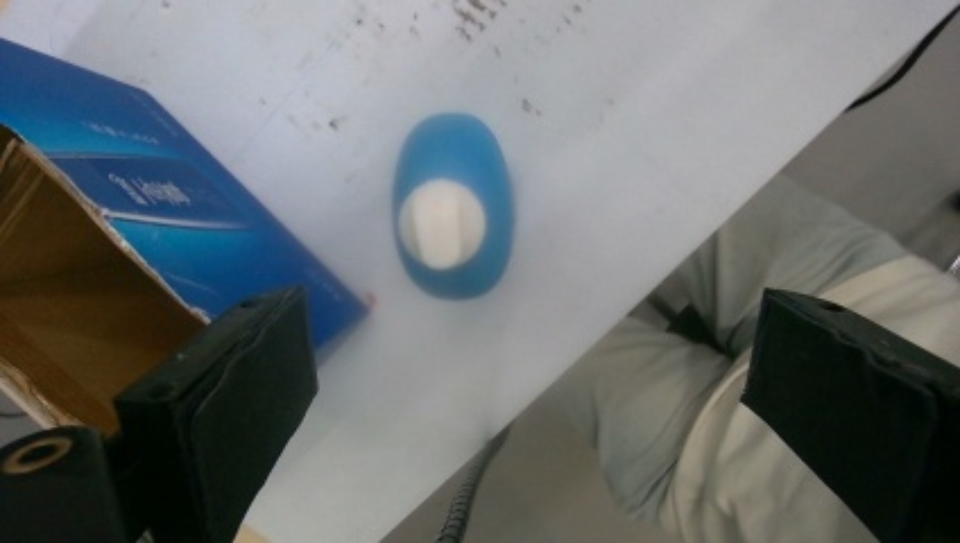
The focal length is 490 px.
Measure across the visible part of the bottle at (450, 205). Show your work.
True size ≈ 5.1 cm
Edge pixels: (392, 205), (510, 205)
Size in the image = 510 − 392 = 118 px
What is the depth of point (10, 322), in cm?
26.0
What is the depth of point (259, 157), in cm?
37.8
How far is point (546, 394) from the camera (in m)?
0.52
